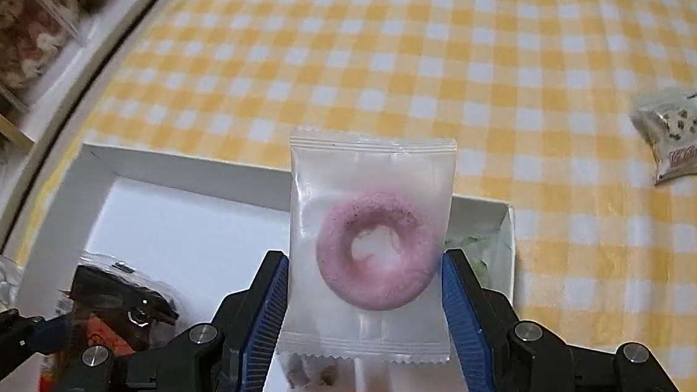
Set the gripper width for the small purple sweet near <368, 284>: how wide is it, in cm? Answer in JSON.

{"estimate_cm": 3.9}

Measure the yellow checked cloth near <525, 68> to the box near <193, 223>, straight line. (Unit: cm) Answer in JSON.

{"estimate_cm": 26.8}

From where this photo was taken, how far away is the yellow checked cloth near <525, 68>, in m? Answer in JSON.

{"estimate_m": 0.264}

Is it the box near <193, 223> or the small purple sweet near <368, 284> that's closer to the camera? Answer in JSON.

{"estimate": "small purple sweet"}

